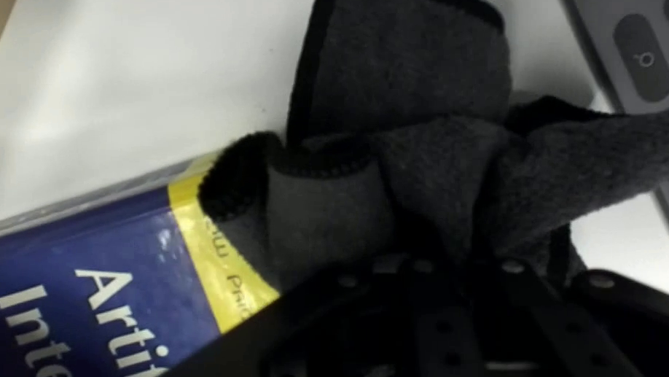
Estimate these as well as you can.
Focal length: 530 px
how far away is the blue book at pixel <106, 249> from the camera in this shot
15.5cm
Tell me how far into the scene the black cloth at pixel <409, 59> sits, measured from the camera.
15.8cm
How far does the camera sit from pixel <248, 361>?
9.4cm
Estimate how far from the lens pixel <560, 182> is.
14.1cm
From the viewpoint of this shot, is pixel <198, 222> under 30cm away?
yes
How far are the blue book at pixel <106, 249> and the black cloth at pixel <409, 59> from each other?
10.4cm
